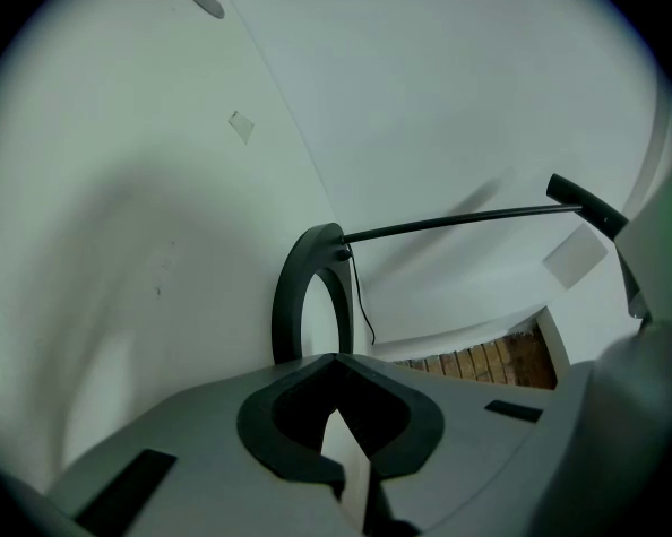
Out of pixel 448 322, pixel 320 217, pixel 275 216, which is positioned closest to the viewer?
pixel 275 216

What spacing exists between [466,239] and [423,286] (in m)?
0.182

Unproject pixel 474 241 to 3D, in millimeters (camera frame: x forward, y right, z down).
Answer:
(337, 326, -65)

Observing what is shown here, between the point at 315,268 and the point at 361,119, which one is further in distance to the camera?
the point at 361,119

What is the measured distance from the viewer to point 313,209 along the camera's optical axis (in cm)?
19.1

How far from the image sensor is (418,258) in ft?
1.253

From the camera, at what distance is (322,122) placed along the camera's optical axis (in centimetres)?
18.8

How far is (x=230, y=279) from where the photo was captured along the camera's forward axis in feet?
0.219

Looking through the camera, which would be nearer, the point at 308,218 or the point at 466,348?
the point at 308,218

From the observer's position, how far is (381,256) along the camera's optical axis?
380 mm

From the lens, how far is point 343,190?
0.879 ft

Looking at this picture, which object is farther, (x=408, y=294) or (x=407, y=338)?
(x=408, y=294)

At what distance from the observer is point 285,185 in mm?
133

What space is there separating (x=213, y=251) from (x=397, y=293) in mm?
494

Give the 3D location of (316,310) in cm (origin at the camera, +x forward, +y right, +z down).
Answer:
(14.4, -1.7, 3.6)

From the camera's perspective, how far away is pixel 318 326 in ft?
0.465

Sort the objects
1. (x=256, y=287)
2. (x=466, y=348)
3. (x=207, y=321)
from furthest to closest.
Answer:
1. (x=466, y=348)
2. (x=256, y=287)
3. (x=207, y=321)

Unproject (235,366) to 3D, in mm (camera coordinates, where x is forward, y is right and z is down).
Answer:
(58, -41, 41)

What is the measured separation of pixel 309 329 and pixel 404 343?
1.355 ft

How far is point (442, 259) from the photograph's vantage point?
383 millimetres

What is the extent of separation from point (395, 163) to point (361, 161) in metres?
0.052

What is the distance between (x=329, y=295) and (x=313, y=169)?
0.183m

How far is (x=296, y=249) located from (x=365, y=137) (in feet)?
0.666
